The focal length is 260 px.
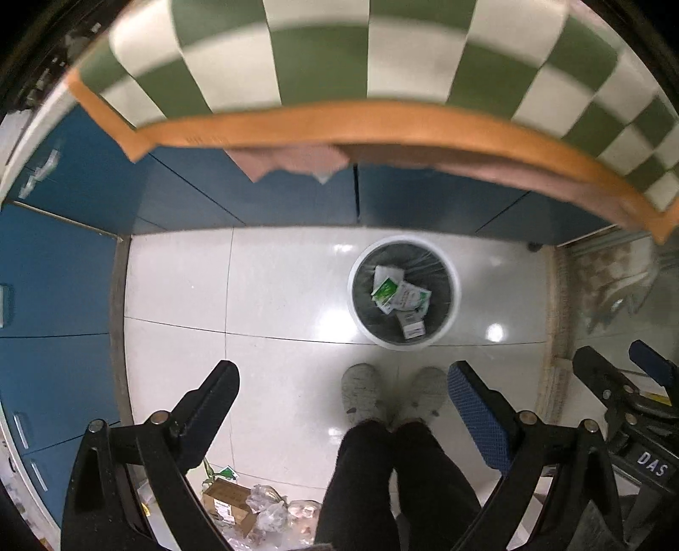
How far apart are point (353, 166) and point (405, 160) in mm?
121

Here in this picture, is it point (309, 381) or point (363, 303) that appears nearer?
point (363, 303)

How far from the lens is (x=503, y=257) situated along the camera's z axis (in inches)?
30.73

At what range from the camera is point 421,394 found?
69.4 centimetres

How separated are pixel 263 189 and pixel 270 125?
0.311m

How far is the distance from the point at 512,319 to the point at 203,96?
0.979 metres

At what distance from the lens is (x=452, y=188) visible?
425 millimetres

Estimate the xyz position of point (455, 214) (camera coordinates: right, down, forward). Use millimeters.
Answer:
(273, -178, 563)

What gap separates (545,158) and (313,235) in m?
0.714

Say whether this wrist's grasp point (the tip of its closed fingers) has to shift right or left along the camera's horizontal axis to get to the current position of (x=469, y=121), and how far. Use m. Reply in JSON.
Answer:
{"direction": "right", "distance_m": 0.126}

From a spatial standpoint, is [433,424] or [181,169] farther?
[433,424]

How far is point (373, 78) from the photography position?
0.543 feet

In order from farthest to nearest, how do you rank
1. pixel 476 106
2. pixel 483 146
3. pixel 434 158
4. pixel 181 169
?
pixel 181 169, pixel 434 158, pixel 483 146, pixel 476 106

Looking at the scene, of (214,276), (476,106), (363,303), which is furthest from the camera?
(214,276)

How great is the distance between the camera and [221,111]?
189mm

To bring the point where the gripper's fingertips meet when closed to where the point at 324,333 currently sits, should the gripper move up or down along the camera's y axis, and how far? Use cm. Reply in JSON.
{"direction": "down", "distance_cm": 10.7}

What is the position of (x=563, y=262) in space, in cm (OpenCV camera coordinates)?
(80.7, -9.4, 68.6)

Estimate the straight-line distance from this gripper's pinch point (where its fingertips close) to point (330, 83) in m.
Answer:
0.213

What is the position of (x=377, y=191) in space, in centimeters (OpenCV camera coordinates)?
(7.2, -19.4, 49.2)

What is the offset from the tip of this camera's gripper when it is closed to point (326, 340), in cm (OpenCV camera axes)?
(-4.8, 13.0, 67.4)

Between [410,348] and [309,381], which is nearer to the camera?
[410,348]

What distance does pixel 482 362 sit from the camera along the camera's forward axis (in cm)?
75.6

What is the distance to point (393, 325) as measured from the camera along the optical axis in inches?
24.79

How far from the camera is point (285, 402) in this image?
0.793 metres

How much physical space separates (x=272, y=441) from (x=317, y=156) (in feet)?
2.922

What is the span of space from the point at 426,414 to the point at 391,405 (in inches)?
5.01

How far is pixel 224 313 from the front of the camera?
83.8 cm
